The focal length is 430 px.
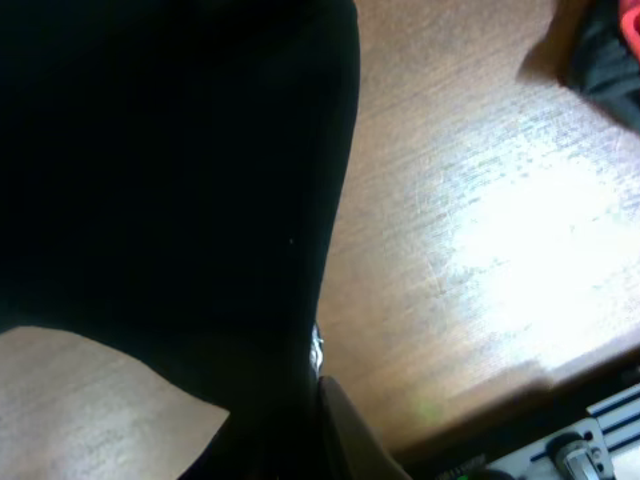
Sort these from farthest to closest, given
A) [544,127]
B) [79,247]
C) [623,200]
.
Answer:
[623,200] → [544,127] → [79,247]

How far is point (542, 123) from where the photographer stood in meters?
0.251

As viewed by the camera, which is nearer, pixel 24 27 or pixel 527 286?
pixel 24 27

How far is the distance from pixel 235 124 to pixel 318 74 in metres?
0.049

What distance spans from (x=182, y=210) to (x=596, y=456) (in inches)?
12.67

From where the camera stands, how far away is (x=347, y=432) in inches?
2.61

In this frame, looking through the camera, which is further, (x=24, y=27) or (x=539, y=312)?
(x=539, y=312)

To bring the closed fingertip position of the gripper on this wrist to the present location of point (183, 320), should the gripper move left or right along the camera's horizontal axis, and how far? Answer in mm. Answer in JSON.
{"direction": "left", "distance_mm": 74}

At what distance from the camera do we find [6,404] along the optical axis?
0.261m

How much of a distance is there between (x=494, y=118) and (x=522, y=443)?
0.734ft

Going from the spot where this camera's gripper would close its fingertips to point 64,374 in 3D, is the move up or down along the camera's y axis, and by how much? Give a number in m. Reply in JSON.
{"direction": "down", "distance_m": 0.049}

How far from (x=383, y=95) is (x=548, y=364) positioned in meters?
0.225

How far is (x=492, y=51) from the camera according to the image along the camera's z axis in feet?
0.764

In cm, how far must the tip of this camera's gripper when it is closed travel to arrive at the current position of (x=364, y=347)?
19.8

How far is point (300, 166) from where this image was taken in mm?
232

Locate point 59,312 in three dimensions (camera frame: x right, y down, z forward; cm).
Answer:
(-15.1, 4.2, 24.1)

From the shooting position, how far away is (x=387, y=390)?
302 millimetres

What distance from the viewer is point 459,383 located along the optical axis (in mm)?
309

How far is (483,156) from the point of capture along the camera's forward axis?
0.830 ft

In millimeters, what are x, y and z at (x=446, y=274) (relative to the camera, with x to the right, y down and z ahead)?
(78, 21, 276)

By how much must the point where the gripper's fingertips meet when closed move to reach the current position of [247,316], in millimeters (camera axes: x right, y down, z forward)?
(-37, 10, 156)

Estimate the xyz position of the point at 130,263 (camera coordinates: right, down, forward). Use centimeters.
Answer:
(-10.7, 1.3, 23.7)

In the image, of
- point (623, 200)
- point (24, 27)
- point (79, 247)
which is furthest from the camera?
point (623, 200)

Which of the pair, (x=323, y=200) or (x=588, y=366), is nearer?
(x=323, y=200)

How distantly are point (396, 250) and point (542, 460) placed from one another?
7.19 inches

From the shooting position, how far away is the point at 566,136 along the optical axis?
0.842 feet

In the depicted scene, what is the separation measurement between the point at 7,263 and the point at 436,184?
0.807 feet
